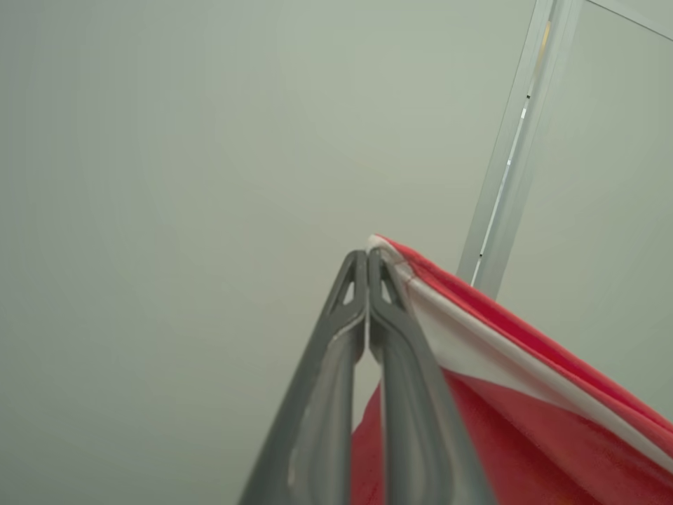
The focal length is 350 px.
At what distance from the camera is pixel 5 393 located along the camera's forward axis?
47.8cm

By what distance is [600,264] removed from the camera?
54.7 cm

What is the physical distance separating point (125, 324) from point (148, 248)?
4.33 inches

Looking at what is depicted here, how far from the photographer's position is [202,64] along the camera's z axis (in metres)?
0.471

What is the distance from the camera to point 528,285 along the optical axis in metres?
0.539

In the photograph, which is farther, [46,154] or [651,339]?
[651,339]

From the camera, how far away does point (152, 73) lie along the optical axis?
1.526 feet

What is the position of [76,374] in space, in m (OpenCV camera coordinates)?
(-0.360, 0.169, 0.485)

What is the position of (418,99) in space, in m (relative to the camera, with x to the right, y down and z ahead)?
(0.125, -0.233, 0.506)

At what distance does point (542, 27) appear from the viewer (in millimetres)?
504

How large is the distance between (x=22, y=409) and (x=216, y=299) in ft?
1.009

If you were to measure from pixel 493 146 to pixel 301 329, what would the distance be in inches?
16.07

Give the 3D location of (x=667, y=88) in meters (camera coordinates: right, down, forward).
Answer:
(0.580, -0.287, 0.537)

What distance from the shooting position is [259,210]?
49.5cm

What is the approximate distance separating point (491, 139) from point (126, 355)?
62.6 centimetres

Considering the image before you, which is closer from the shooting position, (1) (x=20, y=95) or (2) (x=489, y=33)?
(1) (x=20, y=95)

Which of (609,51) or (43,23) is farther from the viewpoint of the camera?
(609,51)

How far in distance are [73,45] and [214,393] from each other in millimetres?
513

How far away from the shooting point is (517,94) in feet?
1.689

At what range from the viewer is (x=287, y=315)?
1.660 ft

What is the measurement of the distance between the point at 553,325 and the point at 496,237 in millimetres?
176
